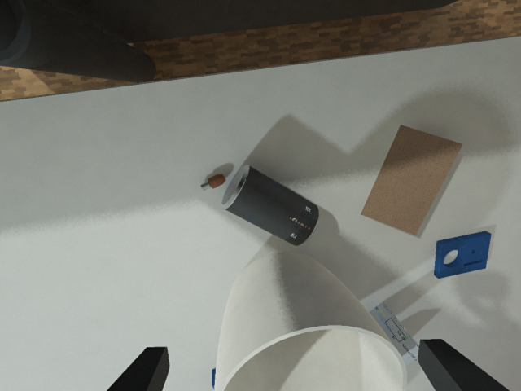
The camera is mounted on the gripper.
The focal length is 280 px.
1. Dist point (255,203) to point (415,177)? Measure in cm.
25
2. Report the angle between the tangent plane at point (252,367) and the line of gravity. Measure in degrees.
9
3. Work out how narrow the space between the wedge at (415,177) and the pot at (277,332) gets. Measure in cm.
10
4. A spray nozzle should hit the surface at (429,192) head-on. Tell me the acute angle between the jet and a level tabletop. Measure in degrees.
66
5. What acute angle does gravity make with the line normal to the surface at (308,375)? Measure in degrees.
81
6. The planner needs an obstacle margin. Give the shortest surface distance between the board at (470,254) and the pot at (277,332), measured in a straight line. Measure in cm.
18
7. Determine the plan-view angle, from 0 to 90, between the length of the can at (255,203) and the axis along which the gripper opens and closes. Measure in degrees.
34
